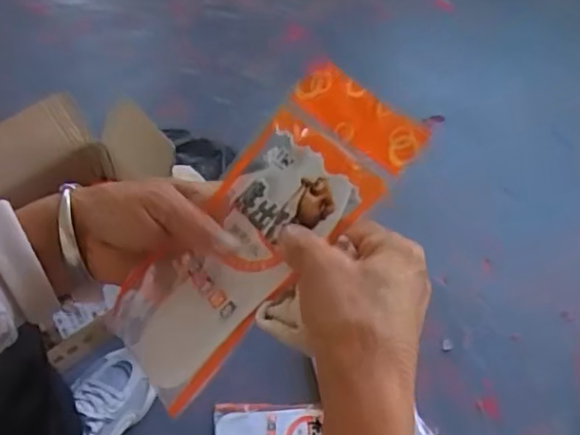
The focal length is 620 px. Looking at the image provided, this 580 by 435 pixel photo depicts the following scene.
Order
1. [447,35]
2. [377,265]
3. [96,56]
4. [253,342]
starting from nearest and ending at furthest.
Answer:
[377,265]
[253,342]
[96,56]
[447,35]

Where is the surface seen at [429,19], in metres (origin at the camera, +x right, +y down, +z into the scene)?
(0.292, -0.417, 1.330)

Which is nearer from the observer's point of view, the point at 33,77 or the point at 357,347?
the point at 357,347

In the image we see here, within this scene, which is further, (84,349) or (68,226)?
(84,349)

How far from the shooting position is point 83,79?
4.023 feet

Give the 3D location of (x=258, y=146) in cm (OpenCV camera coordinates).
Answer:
(-1.9, -4.3, 37.1)

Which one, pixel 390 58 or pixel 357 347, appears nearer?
pixel 357 347

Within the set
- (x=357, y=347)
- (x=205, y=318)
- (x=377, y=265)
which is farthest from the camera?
(x=205, y=318)

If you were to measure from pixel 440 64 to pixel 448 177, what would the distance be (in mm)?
309

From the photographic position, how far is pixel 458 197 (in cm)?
120.9

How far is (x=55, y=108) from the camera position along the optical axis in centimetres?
74.5

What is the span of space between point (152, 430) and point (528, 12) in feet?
3.822

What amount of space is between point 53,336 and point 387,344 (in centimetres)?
55.8

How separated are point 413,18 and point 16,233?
45.14 inches

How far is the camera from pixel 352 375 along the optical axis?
25.5cm

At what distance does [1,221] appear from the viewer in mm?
340

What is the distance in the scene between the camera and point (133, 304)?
385 mm

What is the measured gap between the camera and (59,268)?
1.166 ft

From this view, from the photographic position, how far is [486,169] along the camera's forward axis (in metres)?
1.208

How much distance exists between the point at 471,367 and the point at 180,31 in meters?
0.797

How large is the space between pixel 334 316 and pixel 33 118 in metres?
0.621

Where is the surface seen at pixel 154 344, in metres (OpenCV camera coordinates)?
(-0.078, 0.072, 0.348)

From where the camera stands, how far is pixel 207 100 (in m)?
1.091
